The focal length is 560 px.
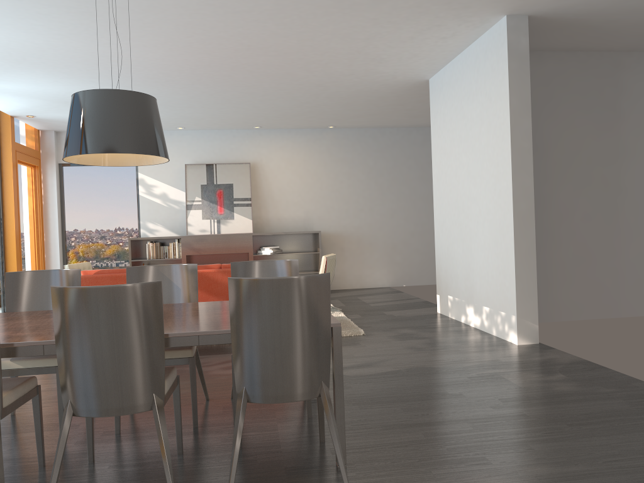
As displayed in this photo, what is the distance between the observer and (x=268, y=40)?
5.76m

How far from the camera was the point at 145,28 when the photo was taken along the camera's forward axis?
530 centimetres

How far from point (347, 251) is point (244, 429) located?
7.73 meters

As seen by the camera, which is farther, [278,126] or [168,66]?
[278,126]

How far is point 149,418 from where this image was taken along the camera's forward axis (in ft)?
11.7

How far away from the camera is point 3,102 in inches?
310

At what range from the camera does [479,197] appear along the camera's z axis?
19.9 ft

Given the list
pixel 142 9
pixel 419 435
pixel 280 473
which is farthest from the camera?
pixel 142 9

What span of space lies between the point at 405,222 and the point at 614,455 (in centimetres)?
844

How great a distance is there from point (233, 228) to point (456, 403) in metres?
7.19

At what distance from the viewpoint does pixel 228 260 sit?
9954 mm

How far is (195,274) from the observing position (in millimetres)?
3844

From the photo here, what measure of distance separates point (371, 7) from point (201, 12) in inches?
60.0

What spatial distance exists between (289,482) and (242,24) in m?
4.20

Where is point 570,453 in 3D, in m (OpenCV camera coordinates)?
(1.24, 1.09, 2.79)

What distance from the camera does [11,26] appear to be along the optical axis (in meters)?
5.12

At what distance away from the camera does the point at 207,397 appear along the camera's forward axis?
3919mm

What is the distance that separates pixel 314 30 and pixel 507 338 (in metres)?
3.60

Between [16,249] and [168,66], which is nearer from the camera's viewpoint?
[168,66]

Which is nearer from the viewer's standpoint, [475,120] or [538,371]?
[538,371]

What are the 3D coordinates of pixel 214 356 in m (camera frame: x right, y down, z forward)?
(-1.03, 1.15, 5.34)

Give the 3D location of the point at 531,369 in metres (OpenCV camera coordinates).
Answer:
(1.66, 1.05, 4.43)

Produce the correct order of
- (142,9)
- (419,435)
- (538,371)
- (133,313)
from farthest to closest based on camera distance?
(142,9) → (538,371) → (419,435) → (133,313)
